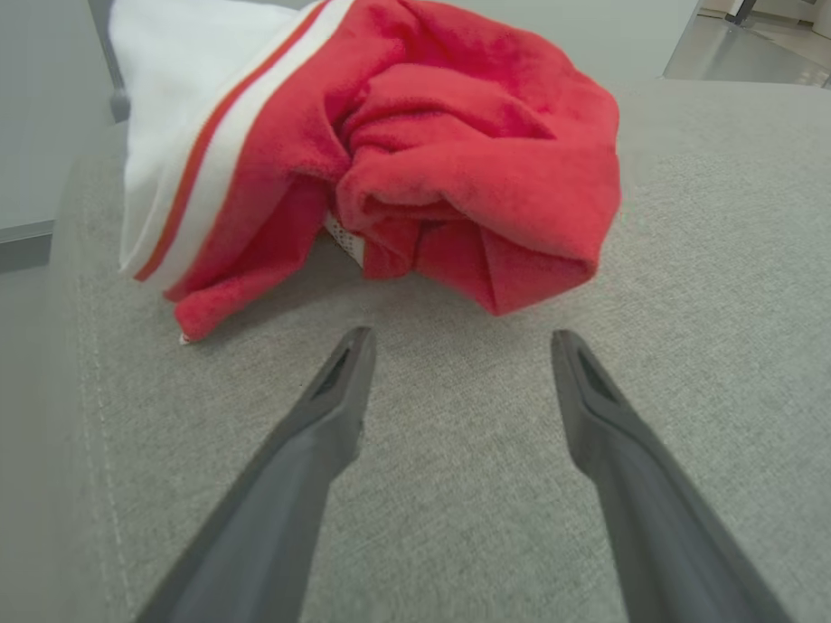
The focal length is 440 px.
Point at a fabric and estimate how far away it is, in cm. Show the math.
Location: (380, 110)
Endpoints: (126, 168), (614, 143)
Span in pixels = sqrt((614 - 126)^2 + (168 - 143)^2) = 489 px
Actual span: about 13.1 cm
Distance from the camera = focal length * actual span / span in pixels = 440 * 13.1 / 489 = 11.8 cm
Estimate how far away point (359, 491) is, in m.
0.13
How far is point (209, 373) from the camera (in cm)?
15.1
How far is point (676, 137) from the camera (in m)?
0.32
